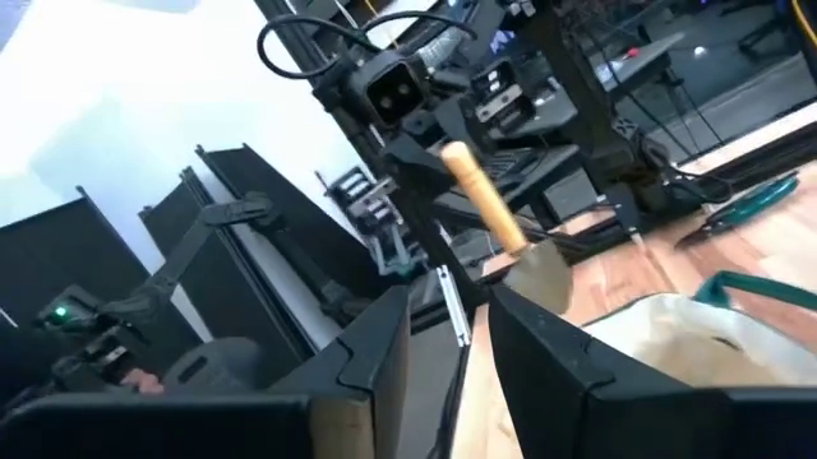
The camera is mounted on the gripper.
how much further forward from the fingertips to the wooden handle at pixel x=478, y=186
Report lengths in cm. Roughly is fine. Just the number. 18
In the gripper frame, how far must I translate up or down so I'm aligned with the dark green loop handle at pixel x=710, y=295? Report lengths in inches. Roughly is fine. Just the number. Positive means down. +4
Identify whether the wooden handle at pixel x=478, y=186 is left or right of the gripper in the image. right
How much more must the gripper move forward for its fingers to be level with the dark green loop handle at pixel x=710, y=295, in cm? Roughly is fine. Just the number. 17
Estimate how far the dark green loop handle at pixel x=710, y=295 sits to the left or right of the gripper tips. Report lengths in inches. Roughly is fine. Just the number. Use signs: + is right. +8
